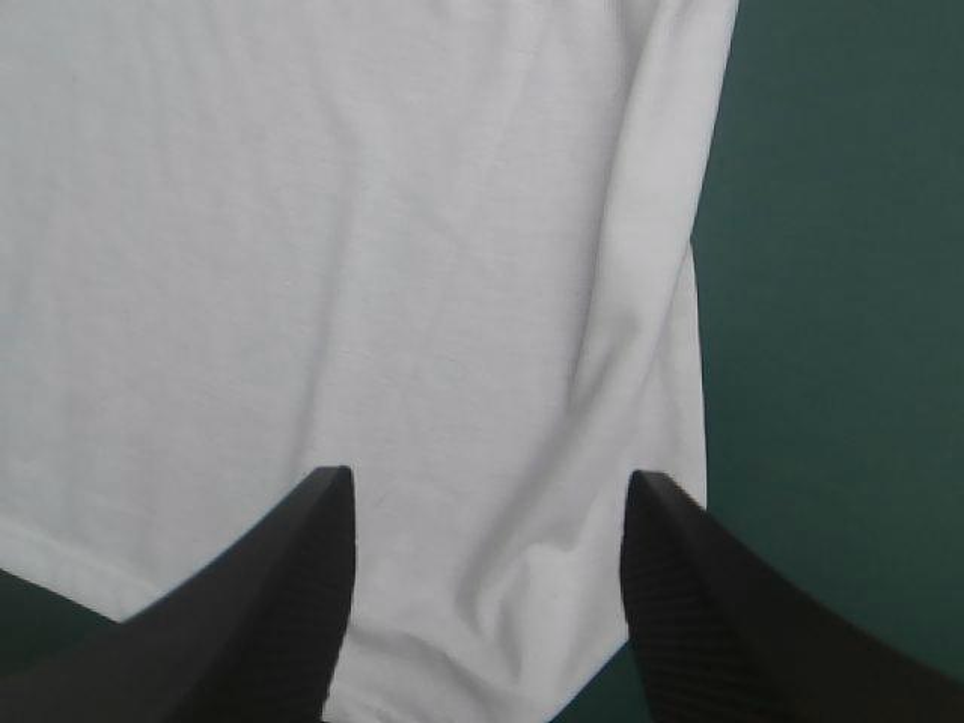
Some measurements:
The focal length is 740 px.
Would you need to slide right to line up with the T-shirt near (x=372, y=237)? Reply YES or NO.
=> NO.
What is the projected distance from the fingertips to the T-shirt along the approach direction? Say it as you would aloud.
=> One hundred ninety-eight millimetres.
